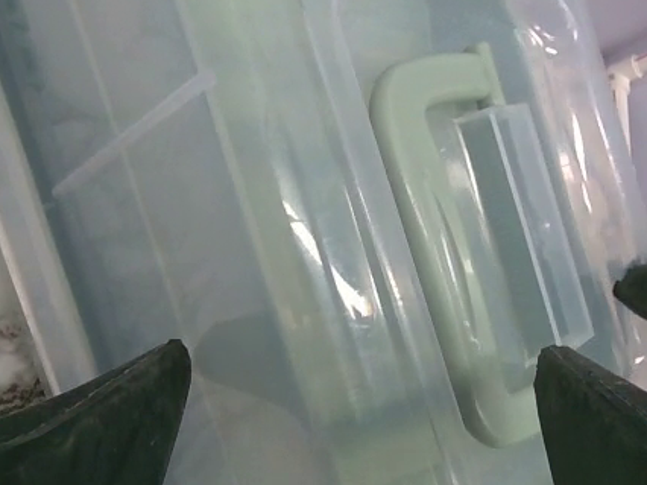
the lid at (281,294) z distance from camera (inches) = 5.3
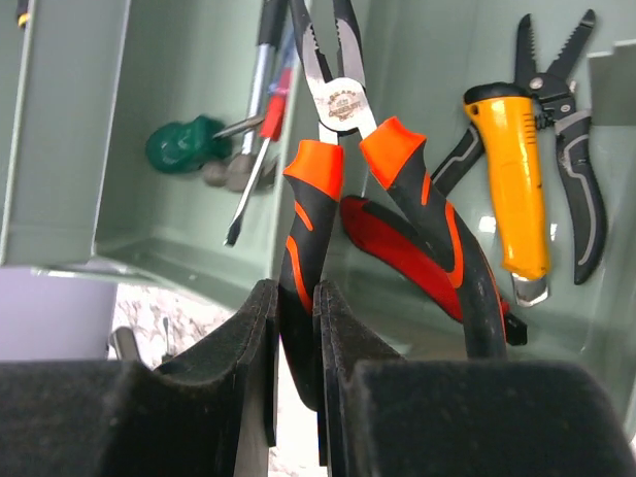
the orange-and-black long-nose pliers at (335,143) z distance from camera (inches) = 5.3
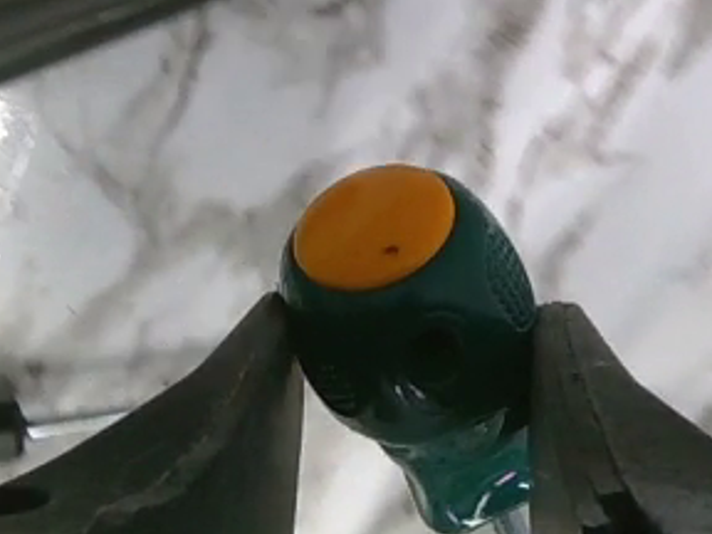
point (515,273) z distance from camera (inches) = 5.3
